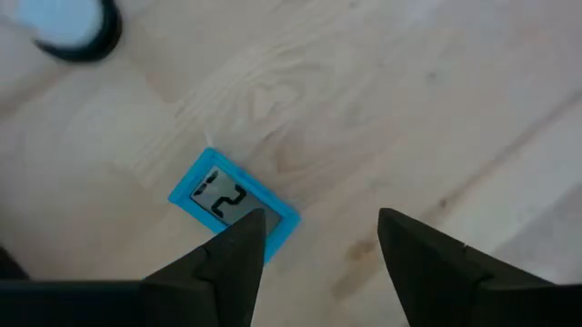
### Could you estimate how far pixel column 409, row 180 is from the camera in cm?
17.2

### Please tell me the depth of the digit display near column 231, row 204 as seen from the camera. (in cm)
15.2

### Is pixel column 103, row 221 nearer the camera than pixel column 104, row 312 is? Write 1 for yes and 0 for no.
0

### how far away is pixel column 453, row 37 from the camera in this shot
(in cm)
17.0

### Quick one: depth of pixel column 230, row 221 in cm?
15.2

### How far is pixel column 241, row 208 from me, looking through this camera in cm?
15.3

